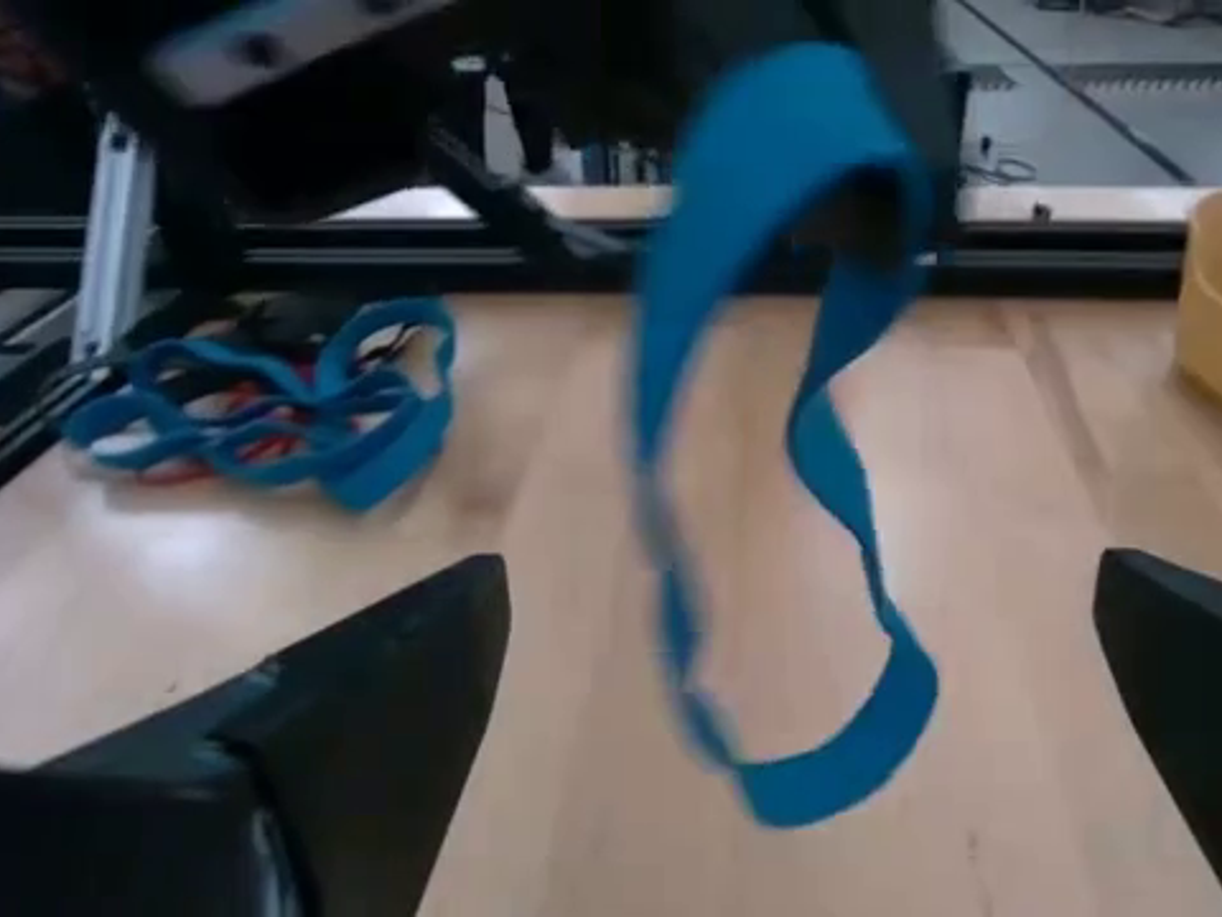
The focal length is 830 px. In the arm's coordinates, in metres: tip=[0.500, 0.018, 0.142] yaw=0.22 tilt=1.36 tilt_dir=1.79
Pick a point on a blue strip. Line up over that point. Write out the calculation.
Blue strip: at (795, 128)
Going straight down, the gripper lands at: (791, 598)
Gap right in the image ≈ -0.001 m
Gap up in the image ≈ 0.003 m
Image right, in the arm's axes = (cos(yaw), sin(yaw)) = (cos(0.22), sin(0.22)) = (0.976, 0.218)
Image up, in the arm's axes = (-sin(yaw), cos(yaw)) = (-0.218, 0.976)
Move = gap right × image right + gap up × image up = -0.001 × (0.976, 0.218) + 0.003 × (-0.218, 0.976) = (-0.002, 0.003) m
Goal = tip + move = (0.500, 0.018) + (-0.002, 0.003) = (0.498, 0.021) m
Distance to move = √((-0.002)² + 0.003²) = 0.004 m
Lined up already (within 0.02 m)? 0.004 < 0.02, so yes
